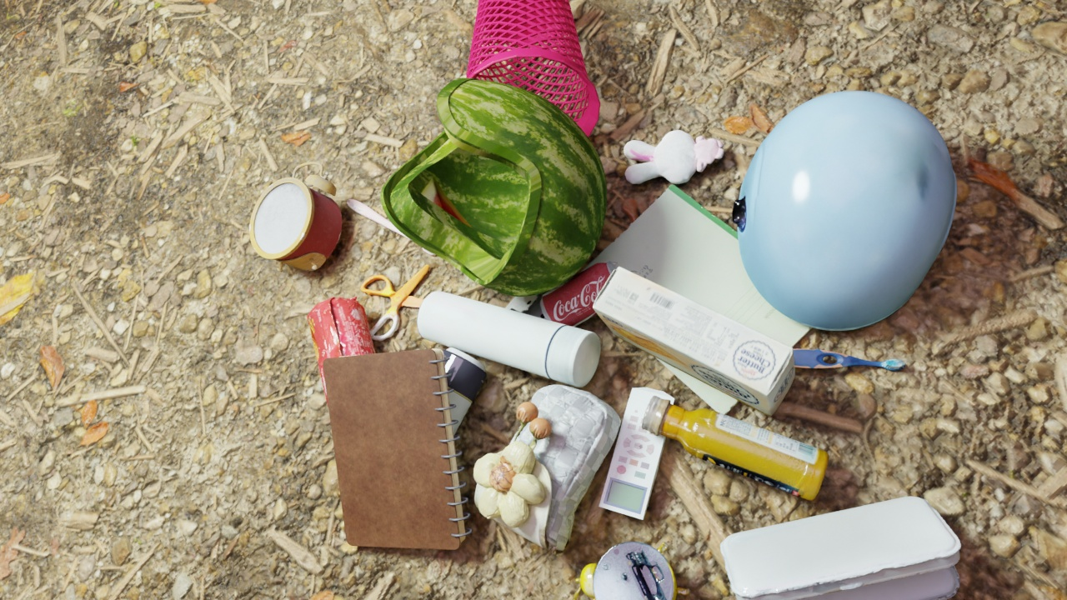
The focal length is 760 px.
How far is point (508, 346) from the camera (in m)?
0.884
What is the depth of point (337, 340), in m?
0.937
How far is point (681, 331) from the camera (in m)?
0.799
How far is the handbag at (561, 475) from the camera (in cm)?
83.1
